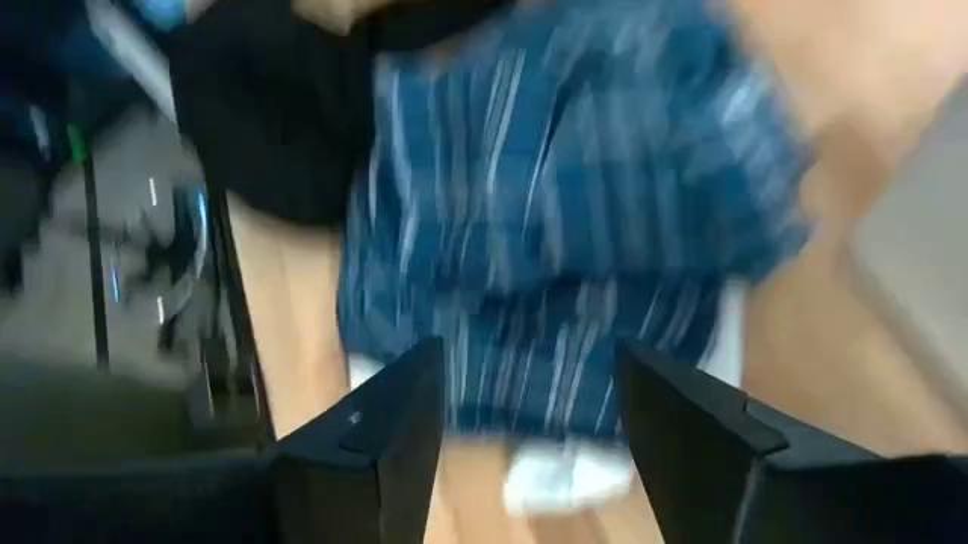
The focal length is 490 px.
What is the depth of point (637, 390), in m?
0.09
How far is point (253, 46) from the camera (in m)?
0.43
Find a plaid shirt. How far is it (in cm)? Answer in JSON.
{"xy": [577, 188], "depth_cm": 27.1}
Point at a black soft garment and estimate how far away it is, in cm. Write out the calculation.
Position in the image: (269, 74)
Edge pixels: (338, 35), (338, 225)
Span in the image = 225 - 35 = 190 px
Physical span ~ 17.6 cm
Depth = focal length * physical span / span in the image = 490 * 17.6 / 190 = 45.4 cm
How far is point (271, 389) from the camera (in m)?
0.43
